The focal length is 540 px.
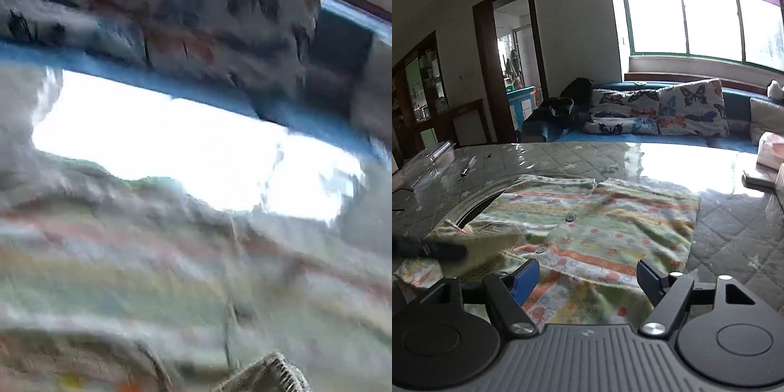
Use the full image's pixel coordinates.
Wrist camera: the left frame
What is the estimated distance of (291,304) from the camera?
33.9 cm

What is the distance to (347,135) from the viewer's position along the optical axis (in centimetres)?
181.1

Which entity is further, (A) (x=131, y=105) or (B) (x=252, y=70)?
(B) (x=252, y=70)

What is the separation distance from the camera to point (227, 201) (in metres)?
0.432

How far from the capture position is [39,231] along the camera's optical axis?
32.3 centimetres

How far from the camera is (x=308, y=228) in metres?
0.442

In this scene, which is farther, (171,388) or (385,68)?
(385,68)

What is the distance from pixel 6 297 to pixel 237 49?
5.584 feet

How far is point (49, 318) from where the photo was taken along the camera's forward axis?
266 mm

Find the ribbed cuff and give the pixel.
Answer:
(285, 390)

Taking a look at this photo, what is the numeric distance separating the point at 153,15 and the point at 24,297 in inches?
64.95

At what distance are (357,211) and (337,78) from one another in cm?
165.6

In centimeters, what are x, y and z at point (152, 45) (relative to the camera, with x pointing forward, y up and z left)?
(175.1, 50.2, 15.4)

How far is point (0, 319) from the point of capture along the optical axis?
0.253 meters

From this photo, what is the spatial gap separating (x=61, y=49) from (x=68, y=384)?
149.0 centimetres

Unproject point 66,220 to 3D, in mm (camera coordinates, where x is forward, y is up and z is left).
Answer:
(342, -13, 83)

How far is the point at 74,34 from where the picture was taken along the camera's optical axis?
1.604 meters
